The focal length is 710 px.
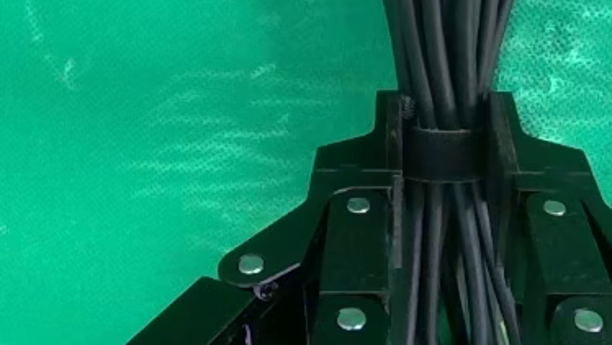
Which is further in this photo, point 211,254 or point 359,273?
point 211,254

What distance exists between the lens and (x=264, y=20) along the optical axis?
0.182 m

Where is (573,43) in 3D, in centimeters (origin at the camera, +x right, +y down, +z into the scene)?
(6.7, -3.2, 17.0)

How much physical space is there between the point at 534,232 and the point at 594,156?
79 millimetres

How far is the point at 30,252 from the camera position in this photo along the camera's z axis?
214 millimetres

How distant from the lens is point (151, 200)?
203 millimetres

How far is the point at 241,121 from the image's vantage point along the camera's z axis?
19.1 cm

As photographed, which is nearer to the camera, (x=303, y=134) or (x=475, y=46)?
(x=475, y=46)

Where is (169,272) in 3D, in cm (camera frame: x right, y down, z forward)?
(-3.7, 2.7, 20.8)

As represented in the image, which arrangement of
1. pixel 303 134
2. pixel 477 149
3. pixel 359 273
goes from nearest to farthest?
pixel 359 273 → pixel 477 149 → pixel 303 134

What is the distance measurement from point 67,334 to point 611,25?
0.568 feet

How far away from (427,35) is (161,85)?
0.077 metres

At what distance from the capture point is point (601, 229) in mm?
113

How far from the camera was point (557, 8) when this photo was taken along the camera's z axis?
0.168 m

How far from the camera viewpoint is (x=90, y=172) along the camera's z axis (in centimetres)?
20.3

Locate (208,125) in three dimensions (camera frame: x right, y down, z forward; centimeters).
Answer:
(-2.5, -1.3, 19.3)

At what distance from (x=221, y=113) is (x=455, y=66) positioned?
0.223 feet

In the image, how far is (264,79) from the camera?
18.7 cm

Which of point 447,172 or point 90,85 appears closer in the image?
point 447,172

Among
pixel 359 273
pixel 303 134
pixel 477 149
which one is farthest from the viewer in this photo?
pixel 303 134

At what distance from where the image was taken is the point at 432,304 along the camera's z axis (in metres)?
0.159

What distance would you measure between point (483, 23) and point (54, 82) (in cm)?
11.5
